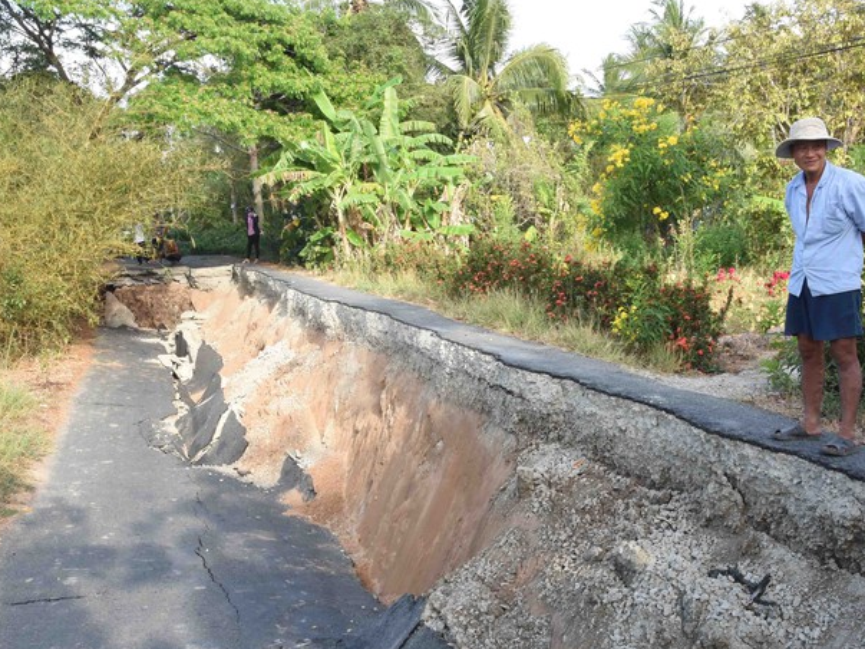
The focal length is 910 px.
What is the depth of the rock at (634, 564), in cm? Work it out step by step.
Edges: (615, 573), (643, 547)
Real size ≈ 19.1 cm
Apparent size = sqrt((643 - 615)^2 + (573 - 547)^2) = 38 px
Depth = focal length * real size / apparent size = 910 * 19.1 / 38 = 457.4 cm
